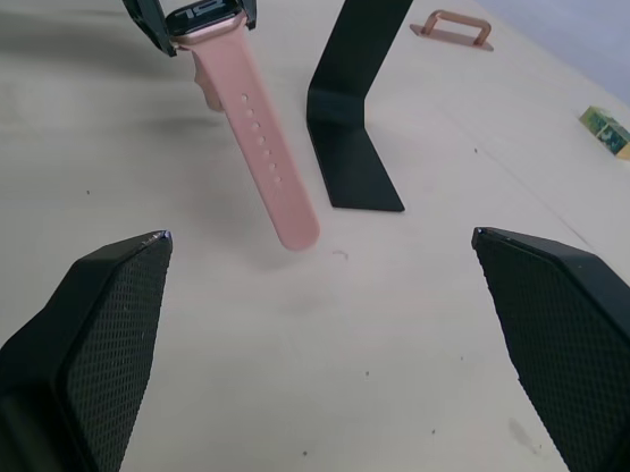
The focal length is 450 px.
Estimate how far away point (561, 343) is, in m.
0.071
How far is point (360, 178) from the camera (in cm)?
31.9
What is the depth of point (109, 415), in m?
0.067
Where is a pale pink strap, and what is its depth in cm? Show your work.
Position in the image: (226, 75)
Edge pixels: (213, 36), (295, 250)
Apparent span = sqrt((295 - 213)**2 + (250 - 36)**2) = 229 px
Physical span ~ 11.0 cm
Distance from the camera = focal length * physical span / apparent span = 450 * 11.0 / 229 = 21.6 cm
